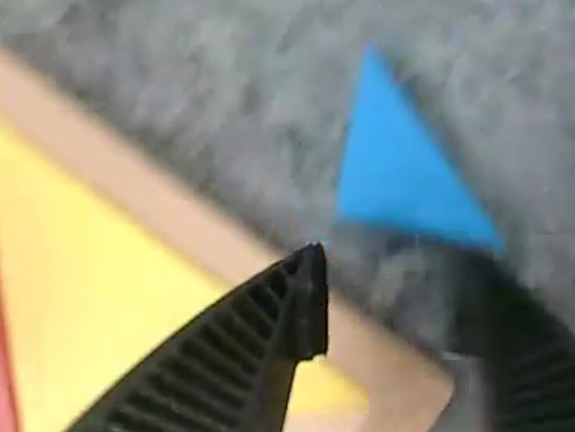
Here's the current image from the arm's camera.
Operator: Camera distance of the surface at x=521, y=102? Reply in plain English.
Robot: It's about 14.6 cm away.
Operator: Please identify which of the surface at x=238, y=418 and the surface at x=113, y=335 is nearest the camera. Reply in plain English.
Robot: The surface at x=238, y=418 is closer to the camera.
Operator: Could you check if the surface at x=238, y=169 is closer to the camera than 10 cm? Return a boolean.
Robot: false
